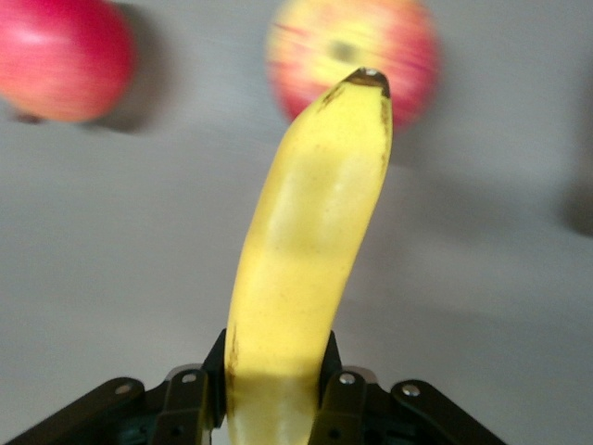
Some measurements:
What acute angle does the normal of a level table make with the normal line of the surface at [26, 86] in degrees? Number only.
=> 34
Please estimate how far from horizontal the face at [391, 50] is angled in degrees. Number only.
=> 17
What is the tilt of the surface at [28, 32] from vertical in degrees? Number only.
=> 66
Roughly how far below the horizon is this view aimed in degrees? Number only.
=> 72
